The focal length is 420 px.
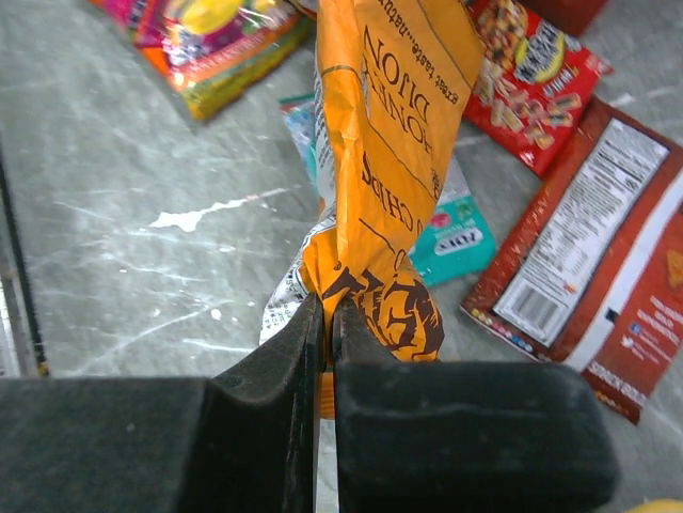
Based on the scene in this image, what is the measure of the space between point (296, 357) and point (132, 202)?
1.024ft

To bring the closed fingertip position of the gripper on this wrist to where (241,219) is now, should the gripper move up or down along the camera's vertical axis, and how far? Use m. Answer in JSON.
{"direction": "up", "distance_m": 0.045}

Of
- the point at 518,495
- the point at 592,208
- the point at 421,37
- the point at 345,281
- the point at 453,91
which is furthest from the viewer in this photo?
the point at 592,208

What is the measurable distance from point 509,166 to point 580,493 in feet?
1.233

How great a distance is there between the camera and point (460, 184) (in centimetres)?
34.4

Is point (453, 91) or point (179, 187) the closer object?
point (453, 91)

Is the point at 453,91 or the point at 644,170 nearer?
the point at 453,91

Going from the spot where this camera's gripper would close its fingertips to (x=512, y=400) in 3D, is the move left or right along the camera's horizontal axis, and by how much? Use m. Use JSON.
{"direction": "right", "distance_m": 0.016}

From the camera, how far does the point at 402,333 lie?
0.171m

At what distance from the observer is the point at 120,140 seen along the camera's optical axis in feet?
1.142

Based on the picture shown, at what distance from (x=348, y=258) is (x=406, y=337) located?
5.5 cm

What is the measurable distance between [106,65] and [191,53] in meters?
0.086

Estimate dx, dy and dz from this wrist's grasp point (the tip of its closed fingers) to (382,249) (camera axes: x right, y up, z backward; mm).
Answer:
(15, 18, -1)

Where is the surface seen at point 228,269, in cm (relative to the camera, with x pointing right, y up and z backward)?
(-9.9, -1.3, -34.3)

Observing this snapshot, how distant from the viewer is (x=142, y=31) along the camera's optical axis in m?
0.333

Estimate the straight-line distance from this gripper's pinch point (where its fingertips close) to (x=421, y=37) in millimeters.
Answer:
128

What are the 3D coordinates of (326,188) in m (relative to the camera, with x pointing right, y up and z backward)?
(-0.009, 0.024, -0.156)

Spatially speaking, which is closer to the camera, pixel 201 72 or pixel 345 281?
pixel 345 281

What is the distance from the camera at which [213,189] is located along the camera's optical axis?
0.349 m

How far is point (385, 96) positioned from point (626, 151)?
11.76 inches

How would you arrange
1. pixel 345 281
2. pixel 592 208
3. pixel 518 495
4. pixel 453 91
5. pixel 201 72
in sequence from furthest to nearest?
pixel 592 208, pixel 201 72, pixel 453 91, pixel 345 281, pixel 518 495

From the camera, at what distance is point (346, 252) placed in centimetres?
13.4

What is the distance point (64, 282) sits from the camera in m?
0.332

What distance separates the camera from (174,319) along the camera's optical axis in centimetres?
33.5

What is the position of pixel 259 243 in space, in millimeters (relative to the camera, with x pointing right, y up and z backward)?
(-74, 9, -347)

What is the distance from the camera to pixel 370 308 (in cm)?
15.8

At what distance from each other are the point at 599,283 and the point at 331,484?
322 millimetres
